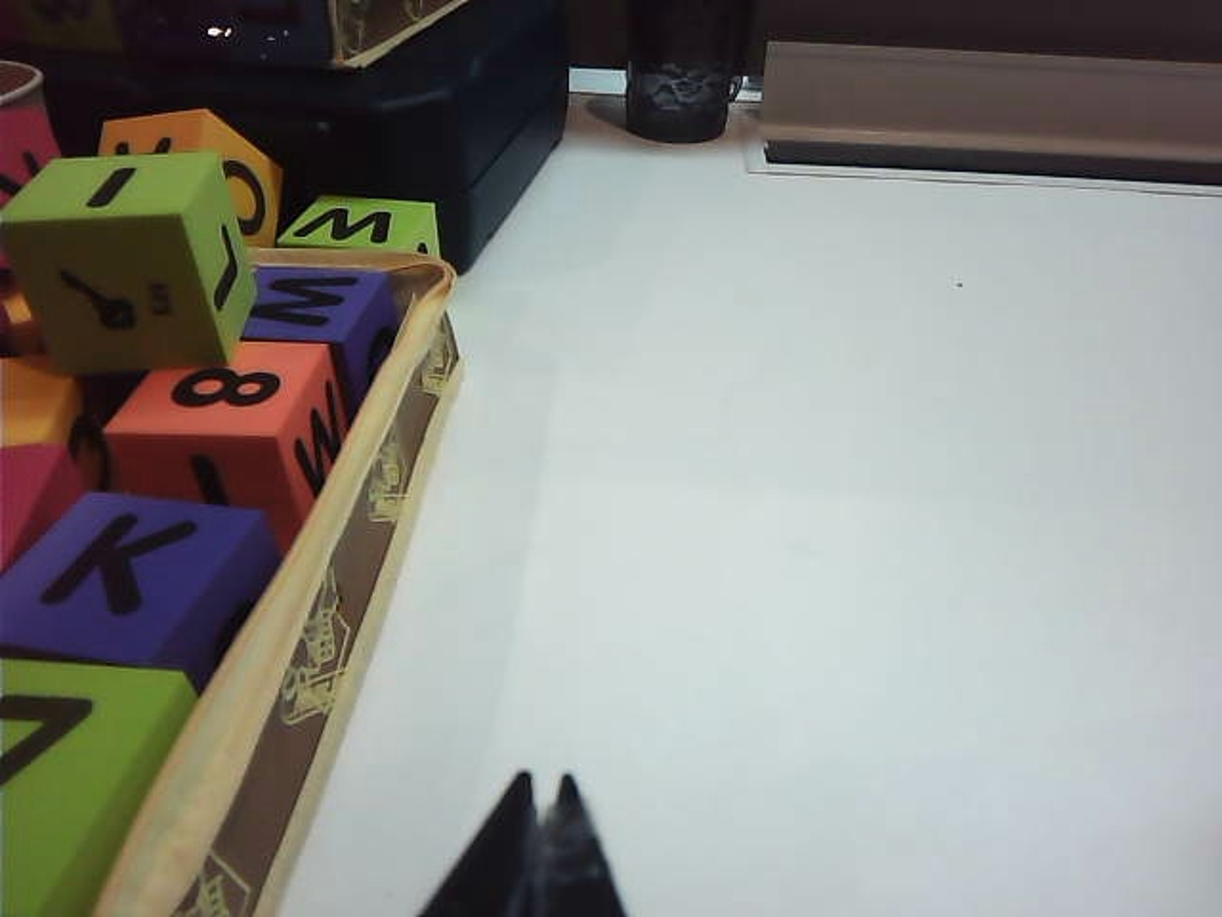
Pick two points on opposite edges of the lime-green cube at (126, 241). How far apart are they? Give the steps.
Real span ≈ 6.7 cm
Edge pixels: (120, 157), (136, 370)
Span in the image = √((136 − 120)² + (370 − 157)²) = 214 px
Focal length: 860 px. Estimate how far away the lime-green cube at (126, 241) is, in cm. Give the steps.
Depth = focal length × real span / span in the image = 860 × 6.7 / 214 = 26.9 cm
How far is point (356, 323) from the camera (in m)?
0.30
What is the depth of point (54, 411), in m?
0.26
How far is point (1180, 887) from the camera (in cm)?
20.8
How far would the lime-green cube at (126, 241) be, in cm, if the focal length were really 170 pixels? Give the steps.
Depth = focal length × real span / span in the image = 170 × 6.7 / 214 = 5.3 cm
